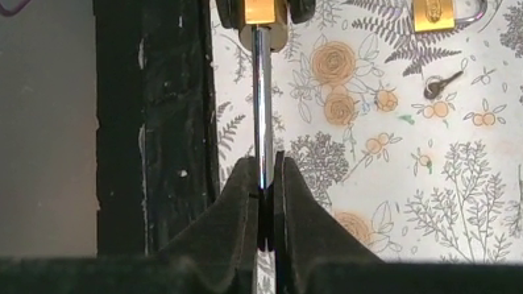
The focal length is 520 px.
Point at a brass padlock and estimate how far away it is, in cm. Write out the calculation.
Position in the image: (434, 1)
Edge pixels: (413, 11), (487, 4)
Span in pixels = sqrt((487 - 413)**2 + (11 - 4)**2) = 74 px
True span ~ 5.9 cm
Depth = focal length * true span / span in pixels = 520 * 5.9 / 74 = 41.5 cm
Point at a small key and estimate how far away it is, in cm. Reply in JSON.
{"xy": [436, 87], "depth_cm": 41.5}
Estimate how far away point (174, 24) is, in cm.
51.7
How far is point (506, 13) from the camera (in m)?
0.411
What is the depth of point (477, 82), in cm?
40.8
